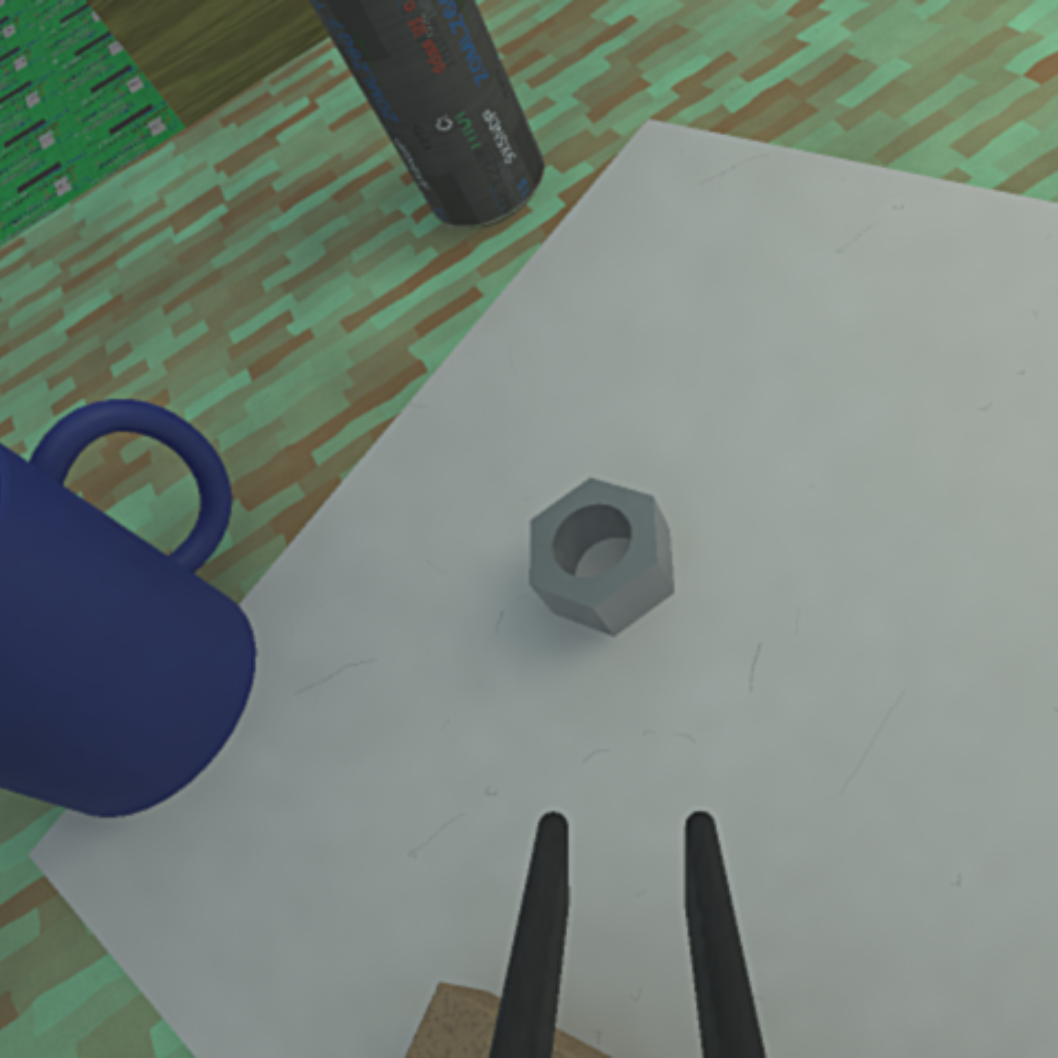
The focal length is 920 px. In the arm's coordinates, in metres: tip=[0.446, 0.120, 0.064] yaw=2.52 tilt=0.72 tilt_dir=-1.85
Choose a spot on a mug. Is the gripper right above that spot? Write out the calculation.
Mug: pixel (78, 622)
Going straight down, the gripper lands at: (774, 963)
Offset right in the image ≈ -0.164 m
Offset up in the image ≈ 0.080 m
Image right, in the arm's axes = (cos(yaw), sin(yaw)) = (cos(2.52), sin(2.52)) = (-0.813, 0.582)
Image up, in the arm's axes = (-sin(yaw), cos(yaw)) = (-0.582, -0.813)
Move = offset right · image right + offset up · image up = -0.164 · (-0.813, 0.582) + 0.080 · (-0.582, -0.813) = (0.087, -0.160) m
Target = tip + move = (0.446, 0.120) + (0.087, -0.160) = (0.533, -0.040) m
Length of the move = √(0.087² + (-0.160)²) = 0.182 m
Lined up (within 0.02 m)? 0.182 ≥ 0.02, so no
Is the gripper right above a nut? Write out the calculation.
Nut: pixel (589, 527)
Going straight down, the gripper lands at: (774, 963)
Offset right in the image ≈ -0.045 m
Offset up in the image ≈ 0.123 m
Image right, in the arm's axes = (cos(yaw), sin(yaw)) = (cos(2.52), sin(2.52)) = (-0.813, 0.582)
Image up, in the arm's axes = (-sin(yaw), cos(yaw)) = (-0.582, -0.813)
Move = offset right · image right + offset up · image up = -0.045 · (-0.813, 0.582) + 0.123 · (-0.582, -0.813) = (-0.035, -0.126) m
Target = tip + move = (0.446, 0.120) + (-0.035, -0.126) = (0.411, -0.006) m
Length of the move = √((-0.035)² + (-0.126)²) = 0.131 m
Lined up (within 0.02 m)? 0.131 ≥ 0.02, so no
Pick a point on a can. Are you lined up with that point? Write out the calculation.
Can: pixel (441, 102)
Going straight down, the gripper lands at: (774, 963)
Offset right in the image ≈ -0.088 m
Offset up in the image ≈ 0.284 m
Image right, in the arm's axes = (cos(yaw), sin(yaw)) = (cos(2.52), sin(2.52)) = (-0.813, 0.582)
Image up, in the arm's axes = (-sin(yaw), cos(yaw)) = (-0.582, -0.813)
Move = offset right · image right + offset up · image up = -0.088 · (-0.813, 0.582) + 0.284 · (-0.582, -0.813) = (-0.094, -0.282) m
Target = tip + move = (0.446, 0.120) + (-0.094, -0.282) = (0.352, -0.162) m
Length of the move = √((-0.094)² + (-0.282)²) = 0.297 m
Lined up (within 0.02 m)? 0.297 ≥ 0.02, so no
